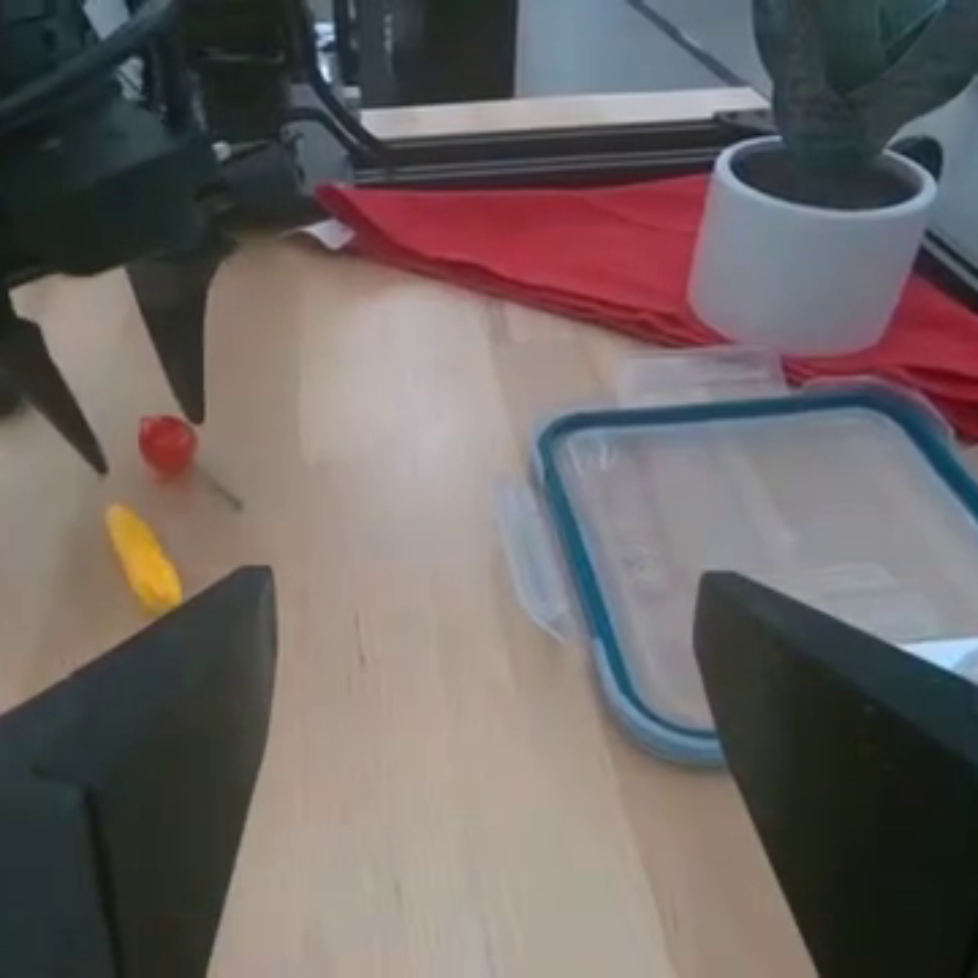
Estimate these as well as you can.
**Tell me the sideways distance I'd have to cover to line up with the blue-rimmed lid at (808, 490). Use cm. Number only. Count right as positive.**
15.5

**How far is it, along the gripper's heading, from the fingertips to the blue-rimmed lid? Use cm. Number only.**
23.5

